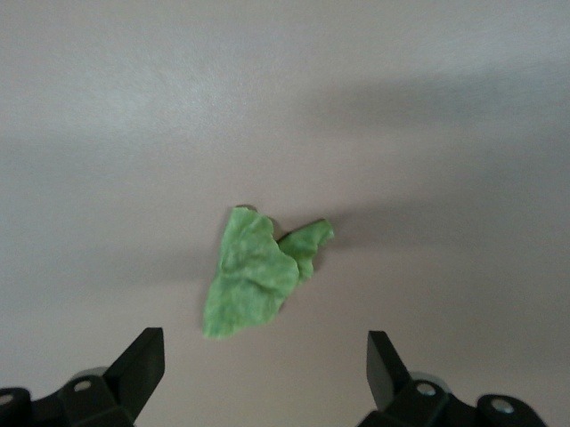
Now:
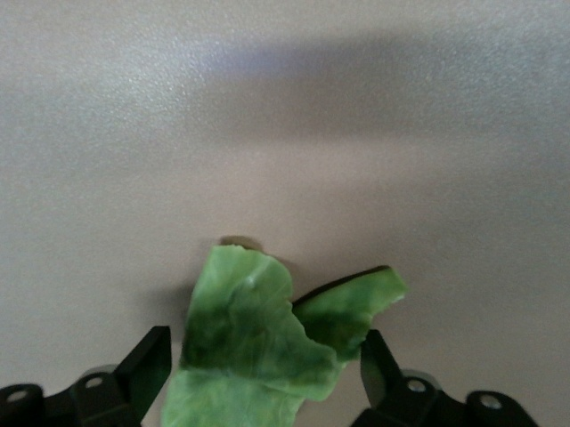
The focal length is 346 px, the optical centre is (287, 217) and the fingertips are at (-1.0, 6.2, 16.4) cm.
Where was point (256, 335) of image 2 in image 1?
[255, 257]
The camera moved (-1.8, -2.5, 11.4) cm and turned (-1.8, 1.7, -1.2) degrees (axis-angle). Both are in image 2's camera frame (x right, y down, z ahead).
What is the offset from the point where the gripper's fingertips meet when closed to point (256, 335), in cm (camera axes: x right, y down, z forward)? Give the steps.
Same point in image 1: (255, 257)
Lens distortion: small
With the camera's turn undone = (255, 257) rotated by (1.8, -1.7, 1.2) degrees = (244, 245)
Parallax in y = 245 − 335 = -90 px
Pixels from centre = 245 − 217 = 28 px
Depth = (focal length × move down − pixels from centre × move ahead) ÷ parallax = (346 × (-2.5) − 28 × 11.4) ÷ (-90) = (-865 − 319.2) ÷ (-90) = -1184.2 ÷ (-90) = 13.2 cm
Right of the camera = (x − centre x) × depth ÷ focal length = (256 − 287) × 13.2 ÷ 346 = -1.2 cm
Down from the camera = (y − centre y) × depth ÷ focal length = (335 − 217) × 13.2 ÷ 346 = 4.5 cm
From the fingertips = (right, down, depth) − fingertips = (-1.2, 4.5, 13.2) − (-1.0, 6.2, 16.4) = (-0.2, -1.7, -3.2) cm
Between the fingers? no
